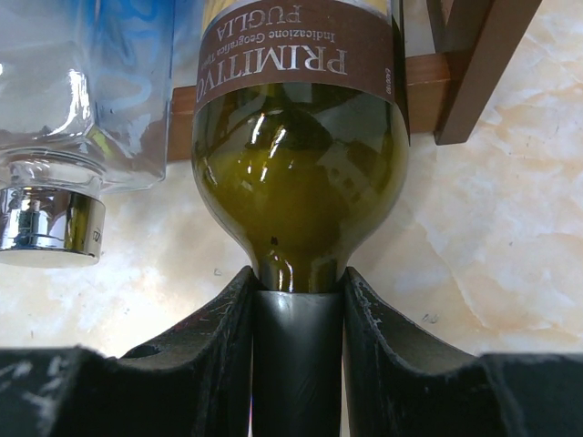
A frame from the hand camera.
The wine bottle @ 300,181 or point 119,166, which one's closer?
wine bottle @ 300,181
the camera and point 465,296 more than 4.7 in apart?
Yes.
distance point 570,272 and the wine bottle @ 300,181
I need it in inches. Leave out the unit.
5.5
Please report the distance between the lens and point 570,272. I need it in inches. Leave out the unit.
6.5
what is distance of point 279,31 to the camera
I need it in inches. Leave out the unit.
4.2
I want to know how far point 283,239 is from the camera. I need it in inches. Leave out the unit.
4.4
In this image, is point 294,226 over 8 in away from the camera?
No.
